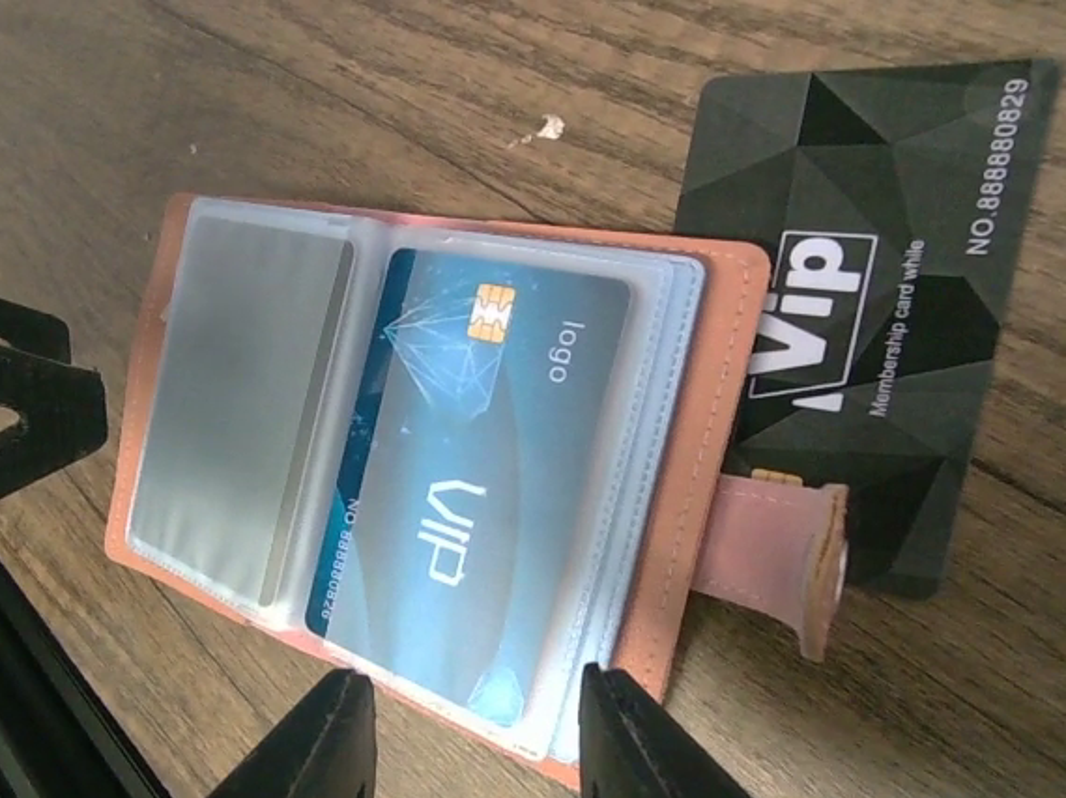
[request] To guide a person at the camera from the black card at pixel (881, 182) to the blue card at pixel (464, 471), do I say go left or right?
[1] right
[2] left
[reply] 2
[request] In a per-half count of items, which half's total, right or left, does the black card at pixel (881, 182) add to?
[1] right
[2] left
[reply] 1
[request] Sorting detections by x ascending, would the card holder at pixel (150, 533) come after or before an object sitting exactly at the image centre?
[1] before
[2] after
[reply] 1
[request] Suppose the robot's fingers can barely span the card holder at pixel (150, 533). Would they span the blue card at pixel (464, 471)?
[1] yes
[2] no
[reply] 1
